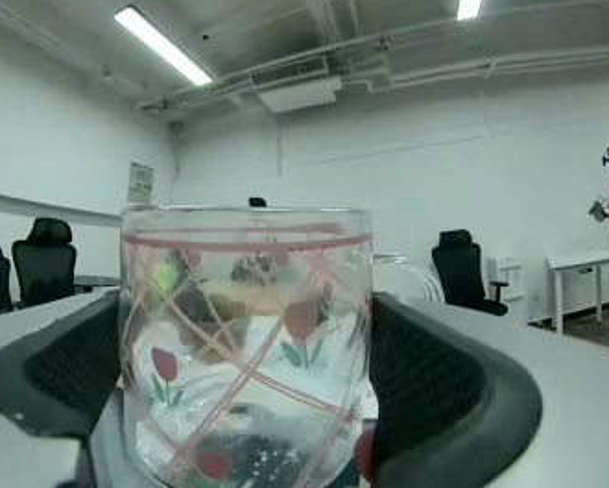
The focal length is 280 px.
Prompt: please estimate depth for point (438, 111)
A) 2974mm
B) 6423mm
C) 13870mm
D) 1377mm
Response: A

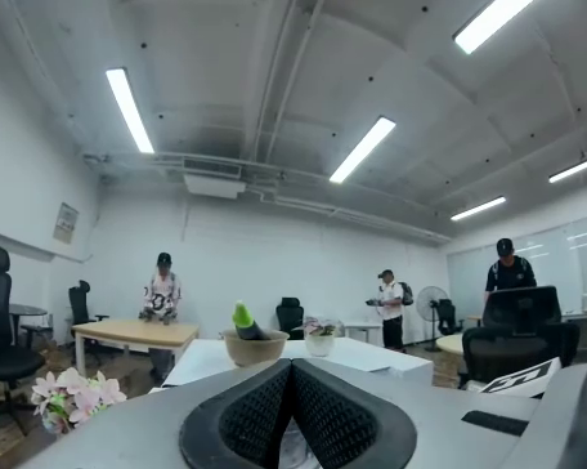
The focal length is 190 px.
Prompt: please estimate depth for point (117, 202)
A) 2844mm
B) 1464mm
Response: A

